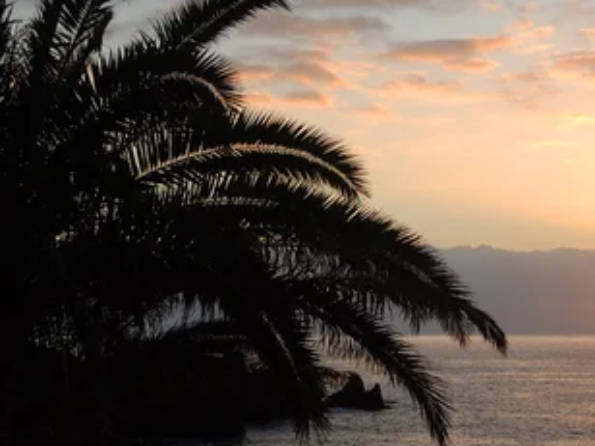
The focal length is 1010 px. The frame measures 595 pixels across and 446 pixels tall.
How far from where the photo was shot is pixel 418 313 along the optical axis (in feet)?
33.0

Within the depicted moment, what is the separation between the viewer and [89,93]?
29.8ft

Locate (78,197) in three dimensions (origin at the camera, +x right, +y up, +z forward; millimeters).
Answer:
(-1881, 209, 8933)

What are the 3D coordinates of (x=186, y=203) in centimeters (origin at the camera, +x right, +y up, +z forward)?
(-103, 18, 963)

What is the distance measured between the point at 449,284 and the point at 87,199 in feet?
11.5

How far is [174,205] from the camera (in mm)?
8514

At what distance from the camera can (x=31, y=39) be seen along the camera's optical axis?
30.3 feet

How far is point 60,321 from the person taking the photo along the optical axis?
937 cm

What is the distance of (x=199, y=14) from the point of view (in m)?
10.3

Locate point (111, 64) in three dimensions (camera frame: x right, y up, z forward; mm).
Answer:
(-1637, 1393, 9214)

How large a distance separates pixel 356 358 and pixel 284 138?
236 centimetres

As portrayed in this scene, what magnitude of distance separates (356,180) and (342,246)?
4.08 ft

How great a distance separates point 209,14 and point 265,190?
1.99m

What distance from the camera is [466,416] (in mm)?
64870

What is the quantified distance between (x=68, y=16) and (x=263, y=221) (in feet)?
8.29

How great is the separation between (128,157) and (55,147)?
67cm

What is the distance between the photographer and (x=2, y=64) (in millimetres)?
8850

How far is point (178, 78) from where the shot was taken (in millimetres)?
9866
